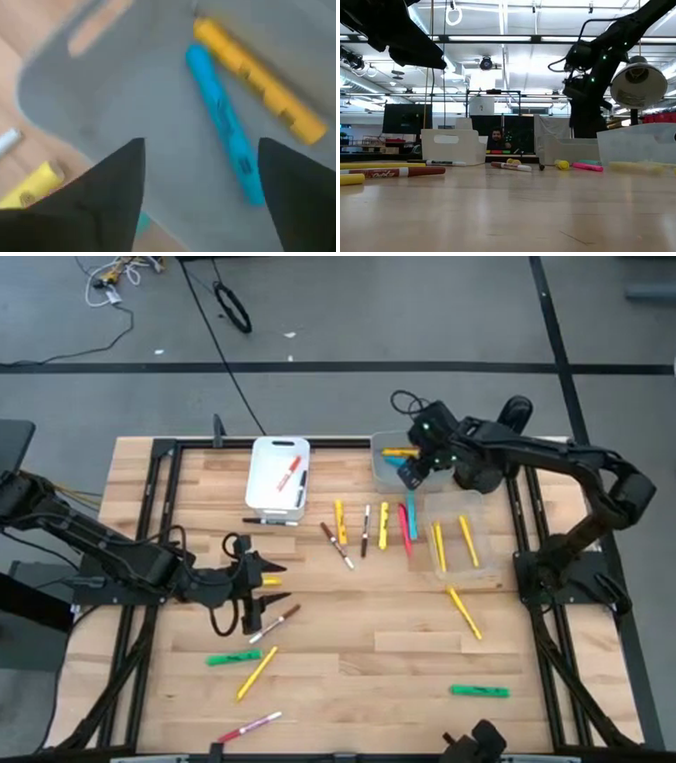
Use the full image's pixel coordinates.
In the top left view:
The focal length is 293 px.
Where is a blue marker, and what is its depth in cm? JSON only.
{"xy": [226, 122], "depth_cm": 20.9}
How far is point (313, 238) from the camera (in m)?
0.07
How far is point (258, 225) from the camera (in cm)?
20.4
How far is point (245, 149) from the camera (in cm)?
20.5
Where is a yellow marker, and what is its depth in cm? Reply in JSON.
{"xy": [259, 92], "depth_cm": 21.6}
